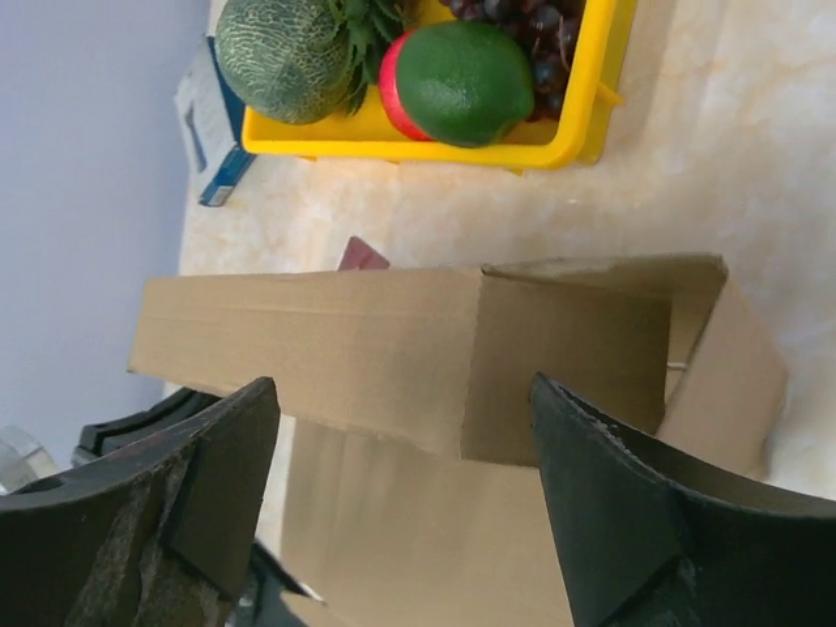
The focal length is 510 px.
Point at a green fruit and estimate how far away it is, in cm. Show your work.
Location: (464, 79)
Edge pixels: (396, 84), (532, 84)
Size in pixels = 532 - 396 = 136 px
Physical size ~ 7.6 cm
Depth = focal length * physical size / size in pixels = 510 * 7.6 / 136 = 28.5 cm
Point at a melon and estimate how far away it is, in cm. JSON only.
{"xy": [281, 52], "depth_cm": 40.1}
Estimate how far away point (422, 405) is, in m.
0.159
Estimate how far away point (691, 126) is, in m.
0.283
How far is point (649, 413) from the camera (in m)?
0.187
